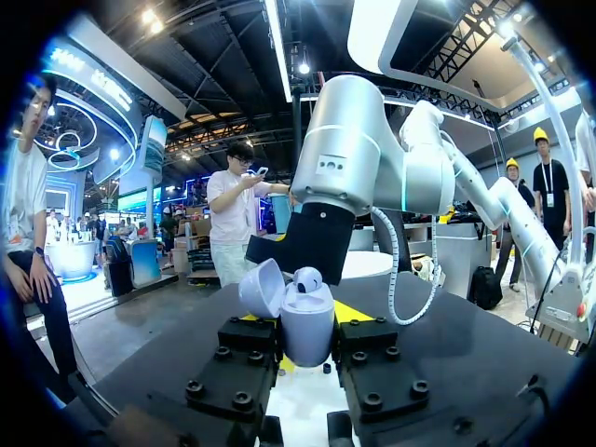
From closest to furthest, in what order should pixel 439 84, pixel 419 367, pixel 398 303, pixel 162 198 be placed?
pixel 419 367 → pixel 398 303 → pixel 439 84 → pixel 162 198

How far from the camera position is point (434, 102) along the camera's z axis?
2760 millimetres

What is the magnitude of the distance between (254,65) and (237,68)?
431 mm

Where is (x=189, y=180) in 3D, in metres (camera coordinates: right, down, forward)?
(-3.915, -1.591, 5.565)

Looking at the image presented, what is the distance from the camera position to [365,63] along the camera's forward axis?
197.3 centimetres

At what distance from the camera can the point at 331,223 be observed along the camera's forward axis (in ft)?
0.63

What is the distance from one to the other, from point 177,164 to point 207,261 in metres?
4.61

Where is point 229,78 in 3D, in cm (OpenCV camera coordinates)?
(-182.9, -352.7, 336.9)

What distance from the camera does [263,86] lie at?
12.516ft

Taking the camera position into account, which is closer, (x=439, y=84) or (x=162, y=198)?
(x=439, y=84)

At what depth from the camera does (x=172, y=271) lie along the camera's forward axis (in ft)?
10.62

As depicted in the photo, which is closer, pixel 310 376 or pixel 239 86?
pixel 310 376

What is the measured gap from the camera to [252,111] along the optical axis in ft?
16.43

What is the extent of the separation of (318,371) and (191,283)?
3.37m

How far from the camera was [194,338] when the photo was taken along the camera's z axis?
27.9 cm

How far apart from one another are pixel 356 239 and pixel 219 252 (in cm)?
98.9

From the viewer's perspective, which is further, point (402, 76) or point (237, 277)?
point (402, 76)

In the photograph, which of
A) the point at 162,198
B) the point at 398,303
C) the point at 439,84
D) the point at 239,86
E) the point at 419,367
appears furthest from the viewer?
the point at 162,198

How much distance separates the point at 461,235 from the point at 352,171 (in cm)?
196.9

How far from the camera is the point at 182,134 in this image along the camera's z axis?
5095mm

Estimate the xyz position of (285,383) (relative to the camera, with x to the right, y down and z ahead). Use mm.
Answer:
(-26, 190, 184)

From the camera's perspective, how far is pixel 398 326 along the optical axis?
1.005 feet

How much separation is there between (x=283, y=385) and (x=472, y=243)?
1.97 metres
